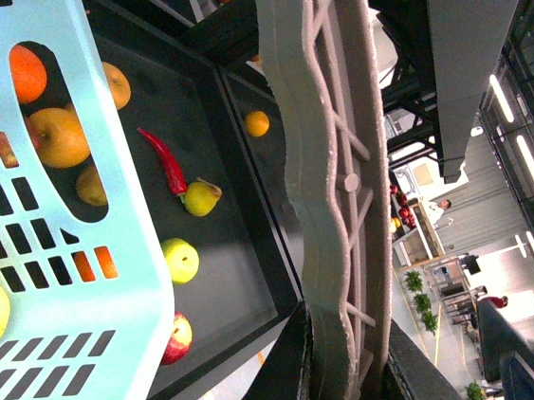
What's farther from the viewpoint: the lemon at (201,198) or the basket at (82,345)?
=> The lemon
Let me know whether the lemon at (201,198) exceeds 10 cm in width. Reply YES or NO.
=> NO
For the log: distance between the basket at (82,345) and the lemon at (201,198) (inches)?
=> 20 in
